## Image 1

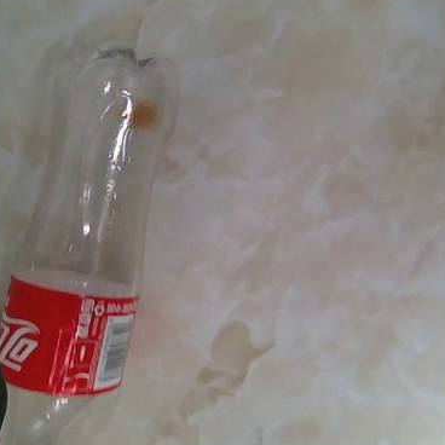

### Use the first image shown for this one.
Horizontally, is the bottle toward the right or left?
left

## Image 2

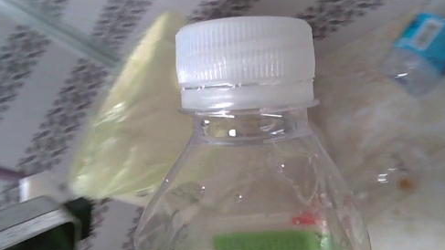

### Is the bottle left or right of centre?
right

